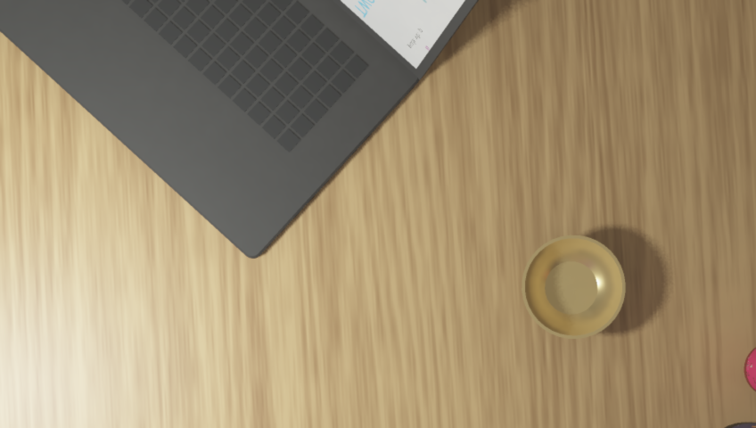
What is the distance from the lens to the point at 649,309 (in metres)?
2.17

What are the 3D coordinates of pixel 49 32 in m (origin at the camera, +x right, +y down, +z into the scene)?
(-0.312, -0.172, 2.183)

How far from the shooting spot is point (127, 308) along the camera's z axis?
2.18 m

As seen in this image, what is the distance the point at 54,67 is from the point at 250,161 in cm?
20.7

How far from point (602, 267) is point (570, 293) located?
39 millimetres

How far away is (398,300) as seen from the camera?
2.17 metres

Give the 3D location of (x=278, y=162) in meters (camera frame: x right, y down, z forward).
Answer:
(-0.094, -0.048, 2.173)

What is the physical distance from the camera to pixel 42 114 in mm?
2189

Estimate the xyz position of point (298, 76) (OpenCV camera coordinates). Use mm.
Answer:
(-75, -130, 2177)

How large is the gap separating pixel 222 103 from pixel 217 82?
0.02 meters

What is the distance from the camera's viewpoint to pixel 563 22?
219.2cm

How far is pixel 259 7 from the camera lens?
2183mm

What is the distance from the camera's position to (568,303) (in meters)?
2.17

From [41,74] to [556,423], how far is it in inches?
23.26

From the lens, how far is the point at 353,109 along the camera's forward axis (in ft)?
7.14

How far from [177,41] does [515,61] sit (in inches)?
12.66

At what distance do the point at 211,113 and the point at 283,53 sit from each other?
8.9cm

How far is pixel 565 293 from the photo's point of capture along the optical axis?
217.1cm
